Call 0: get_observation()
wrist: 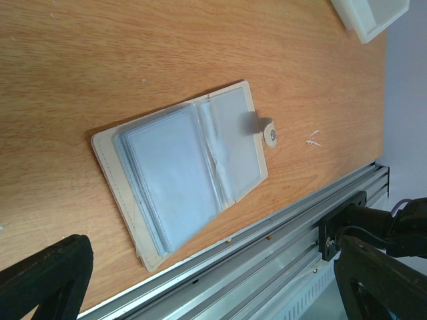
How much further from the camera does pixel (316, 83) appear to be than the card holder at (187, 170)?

160 mm.

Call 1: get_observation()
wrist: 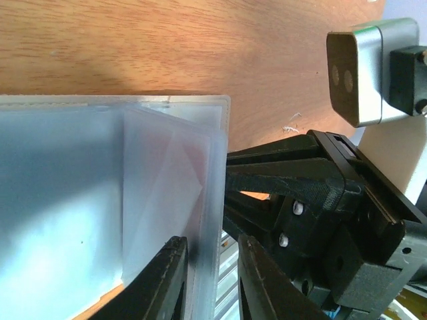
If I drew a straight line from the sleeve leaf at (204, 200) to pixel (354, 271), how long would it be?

Around 69 mm.

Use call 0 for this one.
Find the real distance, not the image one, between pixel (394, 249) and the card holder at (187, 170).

The distance is about 351 mm.

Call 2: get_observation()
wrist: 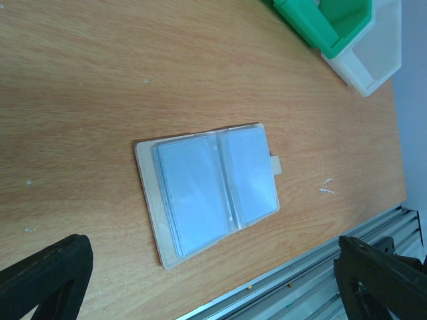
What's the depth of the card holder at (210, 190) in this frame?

It's roughly 240 mm from the lens.

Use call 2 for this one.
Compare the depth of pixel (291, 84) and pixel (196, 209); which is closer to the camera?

It looks like pixel (196, 209) is nearer.

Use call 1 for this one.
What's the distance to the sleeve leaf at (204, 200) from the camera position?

That's 92 mm.

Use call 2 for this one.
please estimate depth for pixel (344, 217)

Pixel (344, 217) sits about 411 mm away.

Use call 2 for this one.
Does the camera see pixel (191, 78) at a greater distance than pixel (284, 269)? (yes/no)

no

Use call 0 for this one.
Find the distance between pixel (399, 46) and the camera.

Roughly 592 mm.

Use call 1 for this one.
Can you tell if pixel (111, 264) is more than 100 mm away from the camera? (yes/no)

yes

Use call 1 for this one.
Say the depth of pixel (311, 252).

I'd estimate 128 mm.

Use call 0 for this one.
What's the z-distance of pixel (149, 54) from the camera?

181 mm, roughly.

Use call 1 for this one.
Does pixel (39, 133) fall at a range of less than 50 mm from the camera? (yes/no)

no

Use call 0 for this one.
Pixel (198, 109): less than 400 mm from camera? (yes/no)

yes

